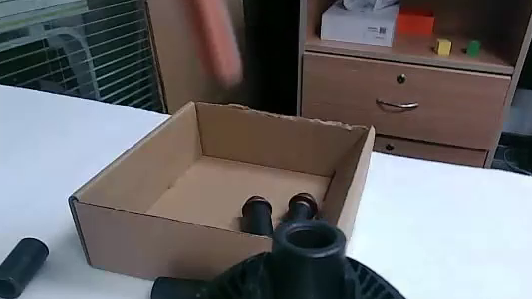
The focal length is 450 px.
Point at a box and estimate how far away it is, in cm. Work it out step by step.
Position in the image: (344, 26)
Edge pixels: (322, 18), (394, 26)
Apparent size = √((394 − 322)² + (26 − 18)²) = 72 px
Actual size ≈ 20.9 cm
Distance = focal length × actual size / apparent size = 450 × 20.9 / 72 = 130.6 cm
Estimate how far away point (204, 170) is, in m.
0.40
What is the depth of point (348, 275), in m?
0.12
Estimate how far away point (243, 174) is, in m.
0.40
